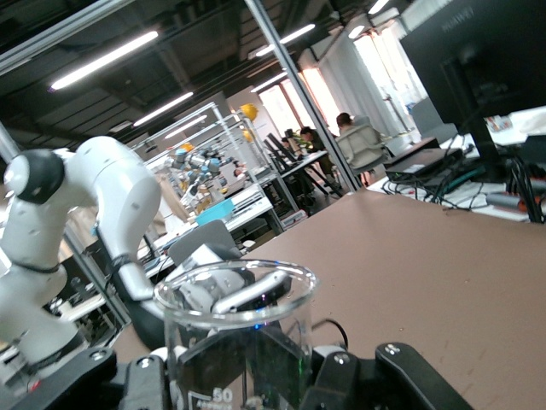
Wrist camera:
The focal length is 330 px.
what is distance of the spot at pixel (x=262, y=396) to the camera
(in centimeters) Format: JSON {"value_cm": 9.9}
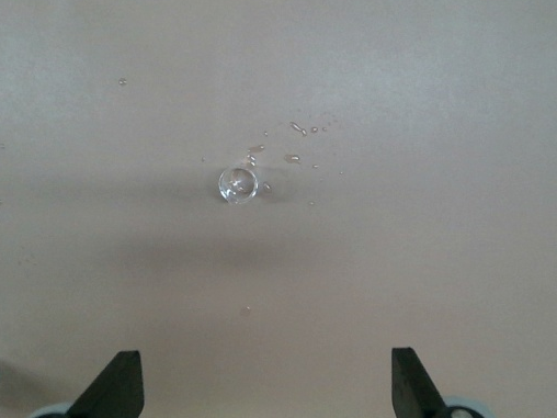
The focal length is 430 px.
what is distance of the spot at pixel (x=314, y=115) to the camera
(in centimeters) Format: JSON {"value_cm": 59.5}
